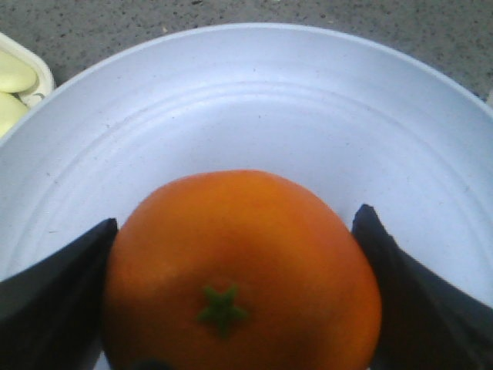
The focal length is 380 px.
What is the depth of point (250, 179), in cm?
9.6
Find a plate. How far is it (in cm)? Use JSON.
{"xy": [327, 109], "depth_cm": 17.4}
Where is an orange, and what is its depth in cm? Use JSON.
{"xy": [236, 273], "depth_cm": 8.0}
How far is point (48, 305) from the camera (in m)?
0.072
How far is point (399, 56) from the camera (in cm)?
16.1
